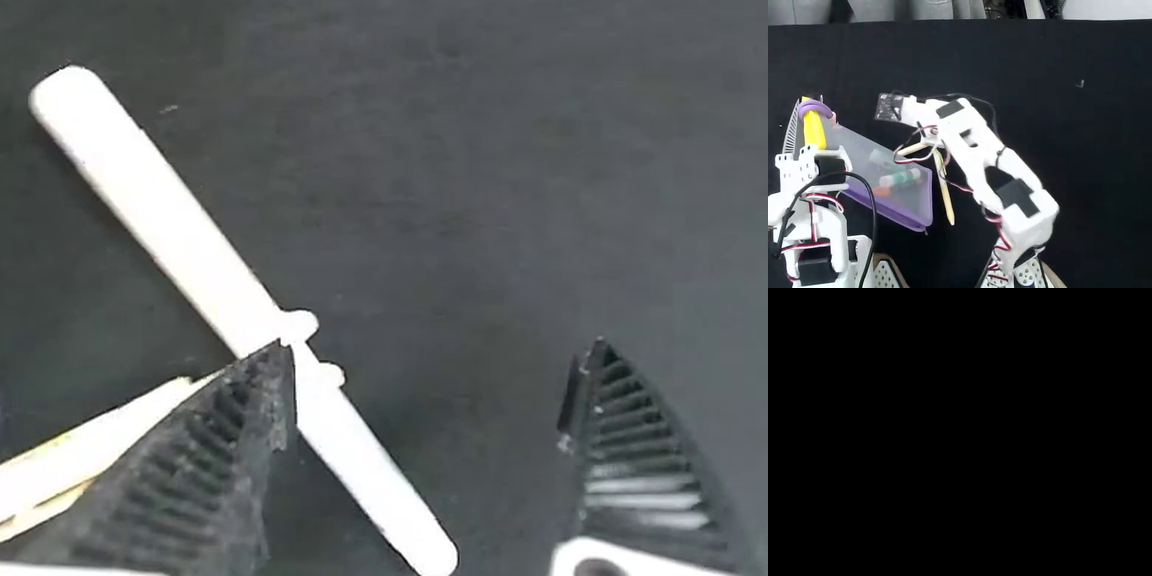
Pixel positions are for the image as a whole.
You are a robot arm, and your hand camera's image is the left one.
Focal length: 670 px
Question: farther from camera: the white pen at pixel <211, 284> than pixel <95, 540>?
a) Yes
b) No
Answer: a

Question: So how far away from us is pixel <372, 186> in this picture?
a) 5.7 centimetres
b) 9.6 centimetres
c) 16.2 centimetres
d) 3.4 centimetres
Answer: c

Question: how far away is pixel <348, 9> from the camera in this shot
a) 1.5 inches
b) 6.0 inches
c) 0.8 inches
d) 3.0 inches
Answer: b

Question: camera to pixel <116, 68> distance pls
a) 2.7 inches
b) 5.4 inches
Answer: b

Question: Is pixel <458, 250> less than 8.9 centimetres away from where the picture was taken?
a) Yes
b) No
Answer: b

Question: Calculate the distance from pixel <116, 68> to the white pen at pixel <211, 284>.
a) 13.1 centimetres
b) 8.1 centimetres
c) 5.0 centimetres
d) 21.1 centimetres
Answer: c

